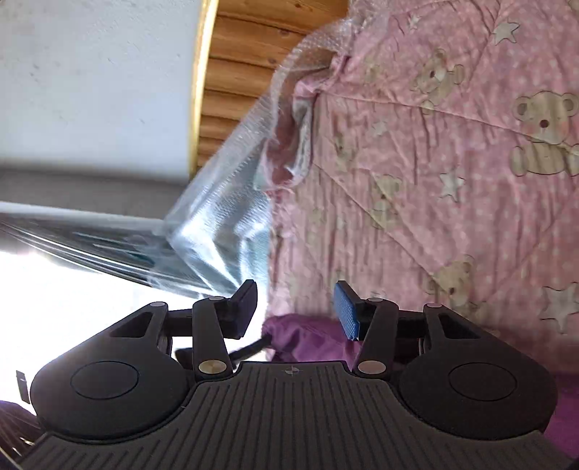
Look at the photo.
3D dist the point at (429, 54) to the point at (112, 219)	1089 millimeters.
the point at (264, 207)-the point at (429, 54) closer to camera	The point at (429, 54).
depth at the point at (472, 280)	152 millimeters.
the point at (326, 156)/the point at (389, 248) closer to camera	The point at (389, 248).
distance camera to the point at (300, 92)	433 millimeters.
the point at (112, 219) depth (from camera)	877 millimeters.
